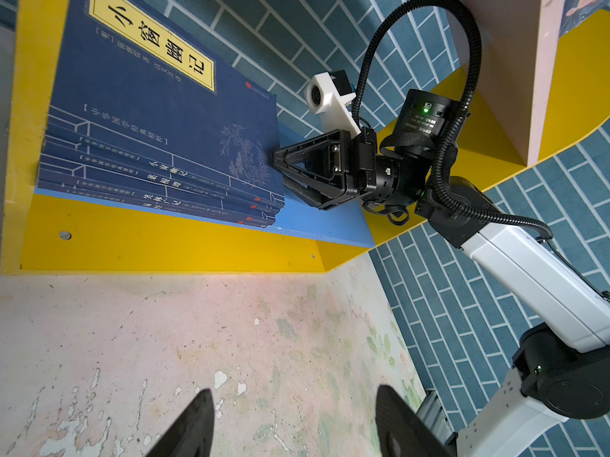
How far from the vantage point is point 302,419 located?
380 mm

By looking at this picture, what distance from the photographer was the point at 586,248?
1.997 ft

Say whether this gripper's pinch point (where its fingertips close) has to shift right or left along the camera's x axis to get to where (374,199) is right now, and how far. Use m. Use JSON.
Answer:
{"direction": "right", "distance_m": 0.086}

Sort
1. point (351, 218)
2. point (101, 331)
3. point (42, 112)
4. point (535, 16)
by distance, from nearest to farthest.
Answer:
1. point (42, 112)
2. point (535, 16)
3. point (101, 331)
4. point (351, 218)

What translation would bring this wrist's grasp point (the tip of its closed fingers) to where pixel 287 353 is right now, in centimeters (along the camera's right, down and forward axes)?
(-2.5, 14.0, 32.9)

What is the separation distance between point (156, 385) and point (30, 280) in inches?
6.16

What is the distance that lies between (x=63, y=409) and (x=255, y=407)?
210 mm

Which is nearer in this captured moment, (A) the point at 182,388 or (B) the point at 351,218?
(A) the point at 182,388

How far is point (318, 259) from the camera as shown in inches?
23.58

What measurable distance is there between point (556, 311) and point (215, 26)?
0.595m

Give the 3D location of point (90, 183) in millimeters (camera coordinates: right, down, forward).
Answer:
(-138, -27, 162)

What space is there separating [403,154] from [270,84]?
0.373 metres

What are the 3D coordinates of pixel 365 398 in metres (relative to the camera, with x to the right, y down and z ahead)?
(0.127, 0.332, 0.517)

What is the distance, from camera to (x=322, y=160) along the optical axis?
280mm

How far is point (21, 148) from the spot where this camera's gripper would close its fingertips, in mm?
179

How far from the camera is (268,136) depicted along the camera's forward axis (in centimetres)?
29.1

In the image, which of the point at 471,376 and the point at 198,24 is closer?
the point at 198,24

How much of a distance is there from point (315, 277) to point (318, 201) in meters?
0.308

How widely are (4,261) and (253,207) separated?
0.694 feet

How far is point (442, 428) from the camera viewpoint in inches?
27.50

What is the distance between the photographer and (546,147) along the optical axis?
38.5 cm

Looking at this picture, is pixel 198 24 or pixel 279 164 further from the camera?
pixel 198 24

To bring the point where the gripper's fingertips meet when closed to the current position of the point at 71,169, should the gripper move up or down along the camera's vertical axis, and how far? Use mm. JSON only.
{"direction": "up", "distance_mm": 92}

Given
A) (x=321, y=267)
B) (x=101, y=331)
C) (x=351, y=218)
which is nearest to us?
(x=101, y=331)

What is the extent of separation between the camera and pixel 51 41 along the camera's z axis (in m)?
0.103

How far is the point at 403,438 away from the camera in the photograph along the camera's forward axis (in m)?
0.066

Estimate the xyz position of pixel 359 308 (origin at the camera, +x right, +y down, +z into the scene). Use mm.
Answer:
(140, 197, 659)
